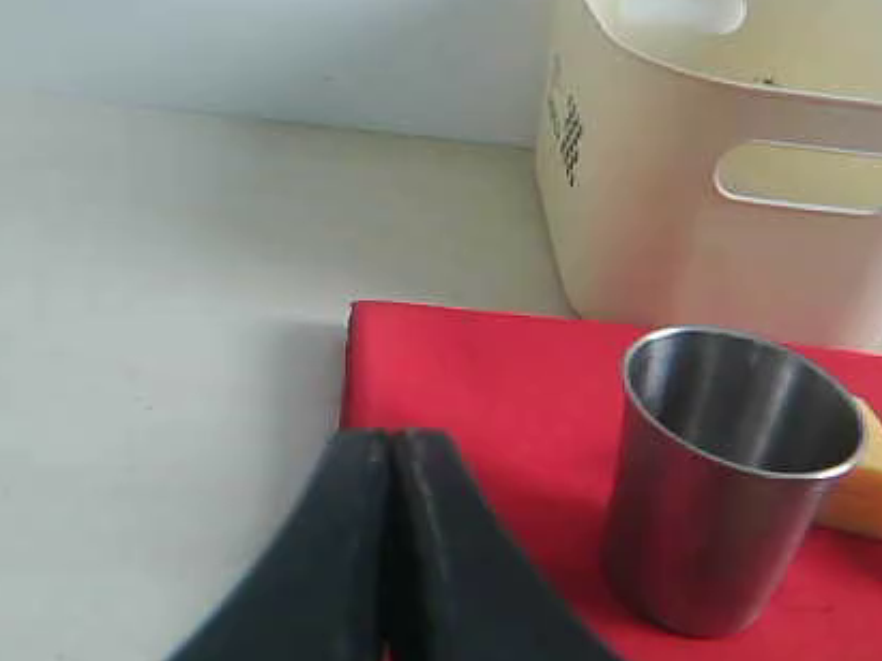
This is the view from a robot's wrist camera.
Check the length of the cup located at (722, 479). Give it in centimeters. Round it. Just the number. 10
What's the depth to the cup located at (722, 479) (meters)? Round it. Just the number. 0.31
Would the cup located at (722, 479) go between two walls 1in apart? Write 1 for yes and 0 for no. 0
